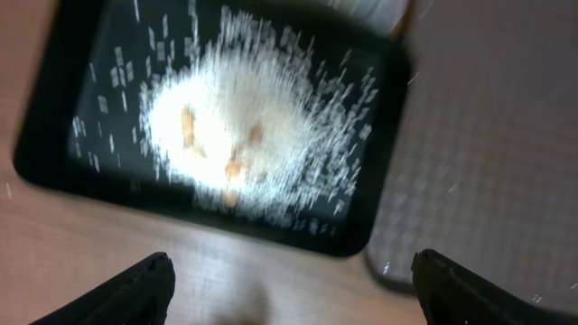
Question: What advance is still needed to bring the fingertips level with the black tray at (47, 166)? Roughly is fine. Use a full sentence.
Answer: Along where the gripper points, the separation between its tips and the black tray at (47, 166) is 13 centimeters.

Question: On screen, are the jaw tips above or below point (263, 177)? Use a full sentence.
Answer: In the picture, the jaw tips are below point (263, 177).

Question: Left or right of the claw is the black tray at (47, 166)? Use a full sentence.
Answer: To reach the black tray at (47, 166), the hand has to go left.

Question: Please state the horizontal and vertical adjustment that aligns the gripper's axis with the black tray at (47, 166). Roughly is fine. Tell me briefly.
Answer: Go 19 centimeters left and 3 centimeters down.

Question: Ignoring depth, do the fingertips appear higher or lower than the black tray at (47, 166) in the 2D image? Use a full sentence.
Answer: The fingertips are lower in the 2D image.

